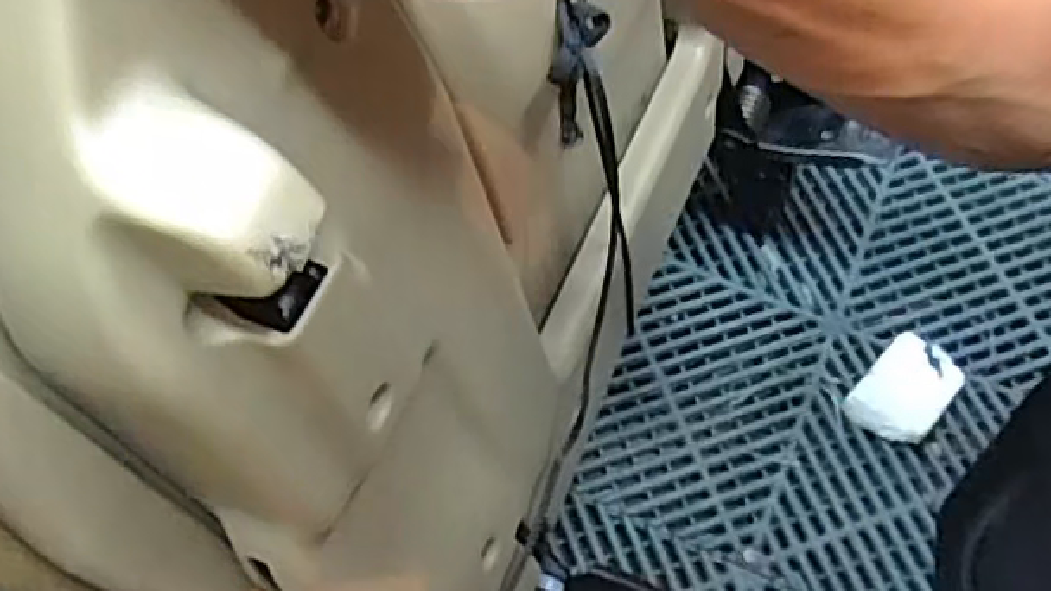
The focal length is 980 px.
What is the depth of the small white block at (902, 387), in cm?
69.2
